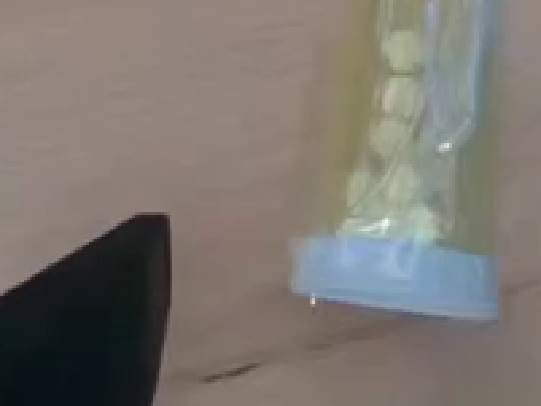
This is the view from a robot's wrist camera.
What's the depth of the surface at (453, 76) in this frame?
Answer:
13.2 centimetres.
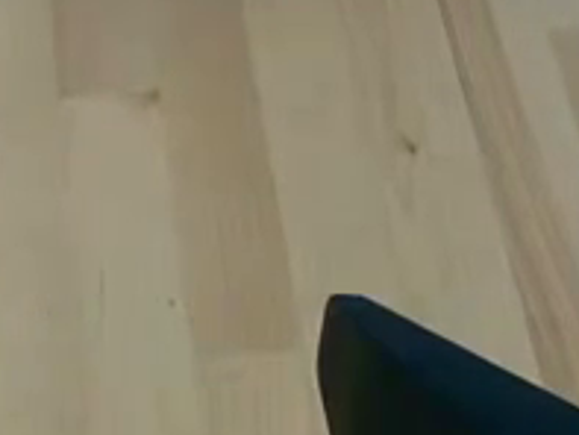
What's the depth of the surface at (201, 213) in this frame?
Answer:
43.6 centimetres.
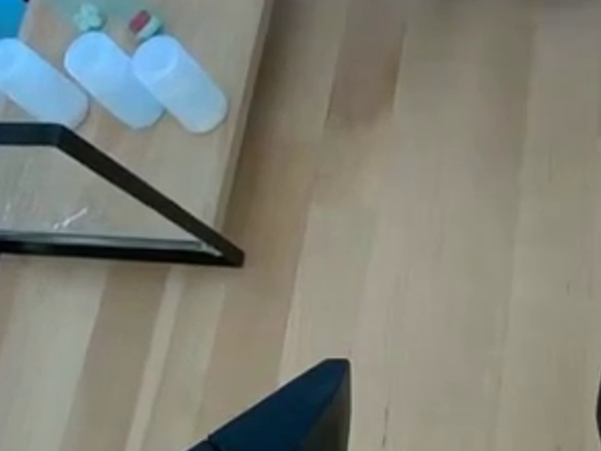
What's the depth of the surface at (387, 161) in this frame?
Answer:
45.5 centimetres.
